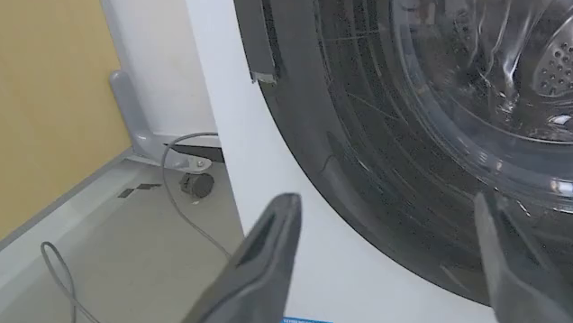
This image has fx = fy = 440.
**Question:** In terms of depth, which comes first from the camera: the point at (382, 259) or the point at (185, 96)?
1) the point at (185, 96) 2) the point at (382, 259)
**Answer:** 2

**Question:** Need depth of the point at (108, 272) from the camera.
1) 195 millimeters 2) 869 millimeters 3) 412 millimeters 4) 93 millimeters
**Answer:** 2

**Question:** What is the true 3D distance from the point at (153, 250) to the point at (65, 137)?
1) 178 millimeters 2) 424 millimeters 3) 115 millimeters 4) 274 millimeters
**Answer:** 4

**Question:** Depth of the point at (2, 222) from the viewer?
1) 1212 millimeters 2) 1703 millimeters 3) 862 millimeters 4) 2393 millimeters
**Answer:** 3

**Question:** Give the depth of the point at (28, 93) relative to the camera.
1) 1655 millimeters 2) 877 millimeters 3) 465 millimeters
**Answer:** 2

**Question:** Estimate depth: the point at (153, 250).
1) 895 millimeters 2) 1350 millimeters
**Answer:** 1

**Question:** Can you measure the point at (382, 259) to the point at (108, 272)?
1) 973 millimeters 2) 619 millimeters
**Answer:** 2

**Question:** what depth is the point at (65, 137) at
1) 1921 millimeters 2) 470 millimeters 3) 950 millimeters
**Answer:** 3

